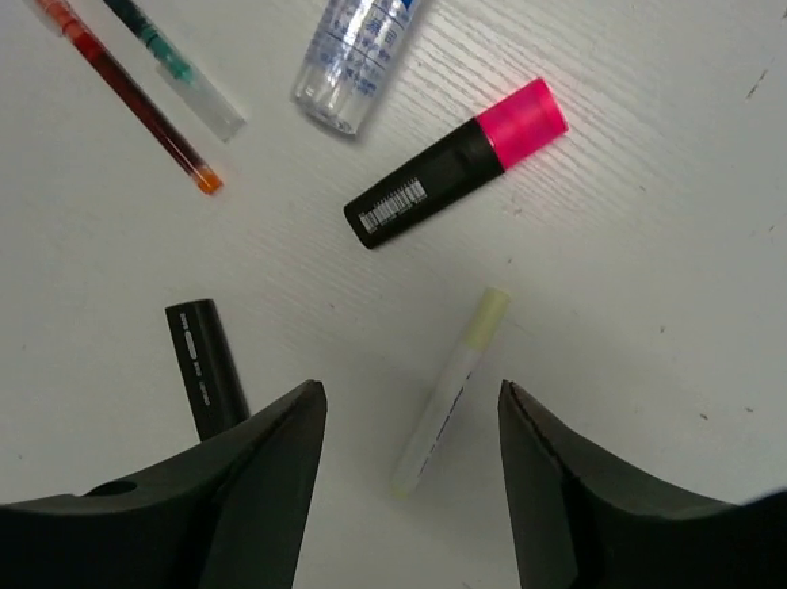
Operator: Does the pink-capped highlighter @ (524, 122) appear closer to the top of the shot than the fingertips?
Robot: yes
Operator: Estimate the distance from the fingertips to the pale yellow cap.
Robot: around 12.1 centimetres
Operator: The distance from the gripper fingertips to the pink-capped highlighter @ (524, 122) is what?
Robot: around 14.0 centimetres
